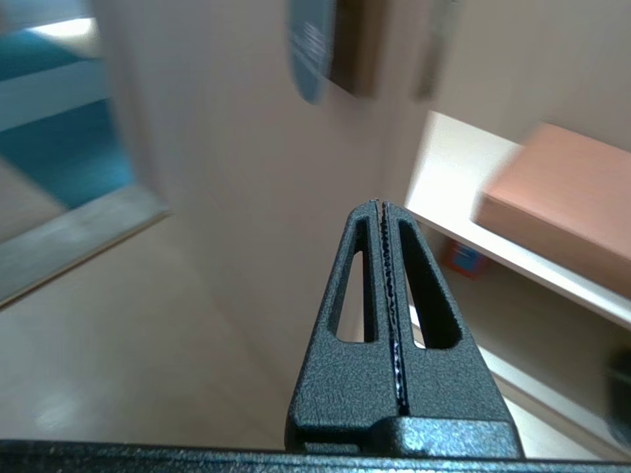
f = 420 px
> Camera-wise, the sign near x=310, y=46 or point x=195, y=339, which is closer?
The sign near x=310, y=46
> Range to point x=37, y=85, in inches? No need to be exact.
About 84 in
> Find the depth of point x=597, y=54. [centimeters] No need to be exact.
About 94 cm
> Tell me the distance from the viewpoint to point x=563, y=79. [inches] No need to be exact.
About 40 in
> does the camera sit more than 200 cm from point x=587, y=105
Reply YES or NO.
NO
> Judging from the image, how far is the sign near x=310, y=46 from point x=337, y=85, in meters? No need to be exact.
About 0.05 m
